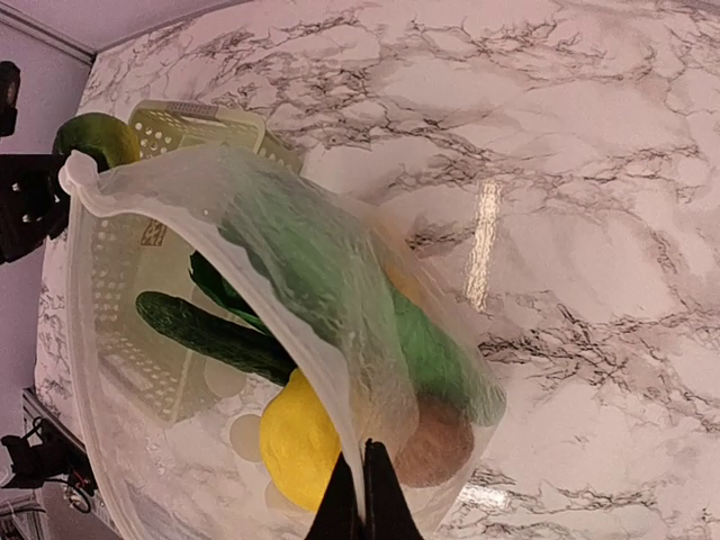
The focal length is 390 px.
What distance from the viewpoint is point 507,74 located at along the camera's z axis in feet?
1.002

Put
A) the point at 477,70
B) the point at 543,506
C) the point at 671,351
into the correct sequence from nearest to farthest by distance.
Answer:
the point at 671,351 → the point at 543,506 → the point at 477,70

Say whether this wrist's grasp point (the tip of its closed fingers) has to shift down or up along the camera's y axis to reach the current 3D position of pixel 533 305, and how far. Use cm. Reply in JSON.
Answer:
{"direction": "up", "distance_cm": 2.1}

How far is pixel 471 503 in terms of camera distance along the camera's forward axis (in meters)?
0.287

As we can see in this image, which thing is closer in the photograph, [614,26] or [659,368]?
[659,368]

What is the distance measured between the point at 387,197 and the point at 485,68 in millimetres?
156

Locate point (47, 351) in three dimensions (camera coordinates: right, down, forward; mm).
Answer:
(-560, 156, 555)

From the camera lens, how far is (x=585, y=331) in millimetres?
269

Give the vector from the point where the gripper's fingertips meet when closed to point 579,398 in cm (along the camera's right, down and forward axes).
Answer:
(18.4, 5.5, 17.1)

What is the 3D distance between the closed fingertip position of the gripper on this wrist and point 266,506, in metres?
0.334

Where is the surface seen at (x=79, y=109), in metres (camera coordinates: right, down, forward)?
(-0.522, -0.302, 0.578)

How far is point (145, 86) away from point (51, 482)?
2.574 ft

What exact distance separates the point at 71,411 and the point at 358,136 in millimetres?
631

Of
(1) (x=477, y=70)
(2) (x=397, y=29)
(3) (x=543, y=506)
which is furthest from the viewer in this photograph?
(2) (x=397, y=29)

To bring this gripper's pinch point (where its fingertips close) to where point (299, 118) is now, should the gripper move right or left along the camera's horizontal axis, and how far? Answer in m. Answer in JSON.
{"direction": "left", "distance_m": 0.054}

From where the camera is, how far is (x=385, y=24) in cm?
35.4

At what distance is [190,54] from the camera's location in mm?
462

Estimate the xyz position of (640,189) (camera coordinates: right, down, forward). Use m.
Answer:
(0.242, -0.065, 0.257)

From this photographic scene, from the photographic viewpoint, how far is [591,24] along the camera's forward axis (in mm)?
275

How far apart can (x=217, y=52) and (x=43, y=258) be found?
1.827ft

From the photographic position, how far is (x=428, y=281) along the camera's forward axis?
1.050ft

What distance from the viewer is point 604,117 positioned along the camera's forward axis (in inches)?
10.68

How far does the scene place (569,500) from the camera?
0.255m

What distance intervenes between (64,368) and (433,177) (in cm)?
64.8

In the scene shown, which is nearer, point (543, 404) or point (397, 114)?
point (543, 404)

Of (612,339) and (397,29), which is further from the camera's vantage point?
(397,29)

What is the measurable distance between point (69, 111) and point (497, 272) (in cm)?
84.6
